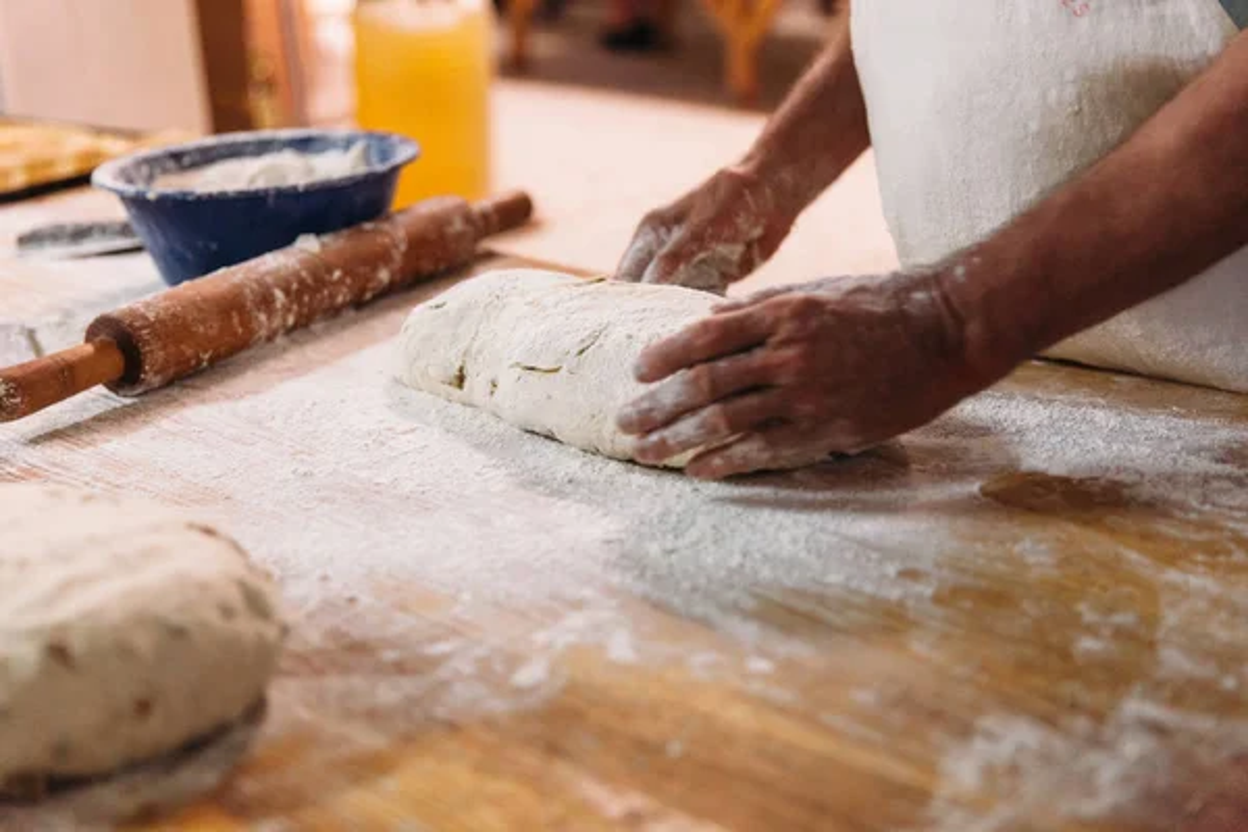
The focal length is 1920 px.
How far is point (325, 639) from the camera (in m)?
1.110
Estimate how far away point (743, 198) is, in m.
1.489
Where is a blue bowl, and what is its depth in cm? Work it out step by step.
Pixel: (250, 213)
Opposite edges: (130, 217), (417, 154)
Span in pixels = sqrt((417 - 130)**2 + (217 - 154)**2) = 294 px
True span ~ 23.5 cm
Depth = focal length * true span / span in pixels = 1920 * 23.5 / 294 = 153.5 cm
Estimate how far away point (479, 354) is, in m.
1.347
